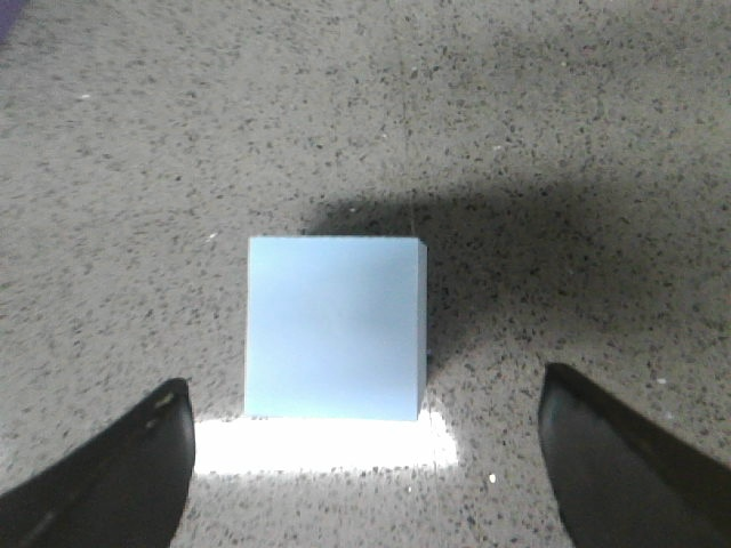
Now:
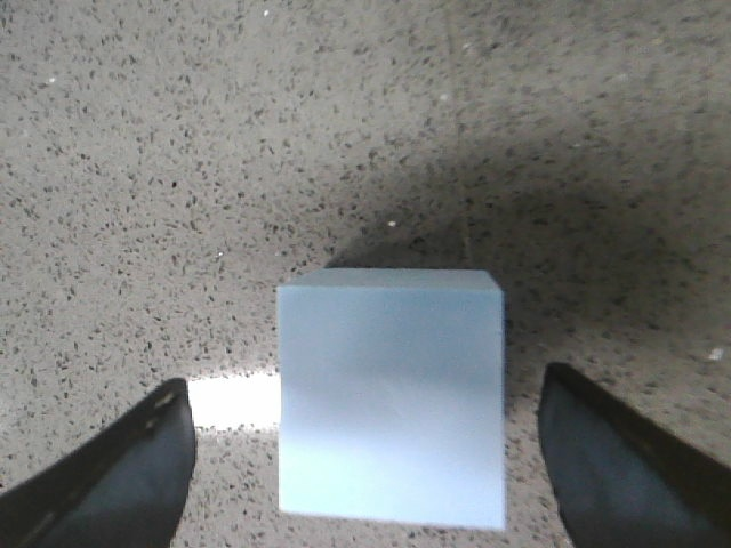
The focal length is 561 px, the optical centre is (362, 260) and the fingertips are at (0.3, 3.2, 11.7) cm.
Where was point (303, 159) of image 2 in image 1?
[282, 157]
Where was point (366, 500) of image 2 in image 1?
[308, 401]
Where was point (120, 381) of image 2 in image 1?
[124, 343]
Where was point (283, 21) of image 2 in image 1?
[272, 49]
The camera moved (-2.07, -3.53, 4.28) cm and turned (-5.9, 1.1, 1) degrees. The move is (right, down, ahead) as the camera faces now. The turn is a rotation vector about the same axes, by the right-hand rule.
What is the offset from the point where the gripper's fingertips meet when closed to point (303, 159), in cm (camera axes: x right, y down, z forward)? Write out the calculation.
In image 1: (282, 157)
Lens distortion: small
Corrected for the turn = (282, 157) rotated by (5.9, -1.1, -1) degrees = (267, 97)
Disparity in y = 97 - 159 = -62 px
Pixels from centre = 97 - 260 = -163 px
Depth = (focal length · move down - pixels from centre · move ahead) / disparity = (561 · (-3.53) - (-163) · 4.28) / (-62) = (-1980.33 - (-697.64)) / (-62) = -1282.69 / (-62) = 20.7 cm
Right of the camera = (x - centre x) · depth / focal length = (303 - 362) · 20.7 / 561 = -2.2 cm
Down from the camera = (y - centre y) · depth / focal length = (159 - 260) · 20.7 / 561 = -3.7 cm
From the fingertips = (right, down, depth) - fingertips = (-2.2, -3.7, 20.7) - (0.3, 3.2, 11.7) = (-2.5, -6.9, 9.0) cm
Between the fingers? no
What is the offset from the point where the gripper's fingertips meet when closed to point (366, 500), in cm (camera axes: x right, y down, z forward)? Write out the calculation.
In image 1: (308, 401)
Lens distortion: small
Corrected for the turn = (308, 401) rotated by (5.9, -1.1, -1) degrees = (300, 342)
Disparity in y = 342 - 500 = -158 px
Pixels from centre = 342 - 260 = 82 px
Depth = (focal length · move down - pixels from centre · move ahead) / disparity = (561 · (-3.53) - 82 · 4.28) / (-158) = (-1980.33 - 350.96) / (-158) = -2331.29 / (-158) = 14.8 cm
Right of the camera = (x - centre x) · depth / focal length = (366 - 362) · 14.8 / 561 = 0.1 cm
Down from the camera = (y - centre y) · depth / focal length = (500 - 260) · 14.8 / 561 = 6.3 cm
From the fingertips = (right, down, depth) - fingertips = (0.1, 6.3, 14.8) - (0.3, 3.2, 11.7) = (-0.2, 3.1, 3.1) cm
Between the fingers? no
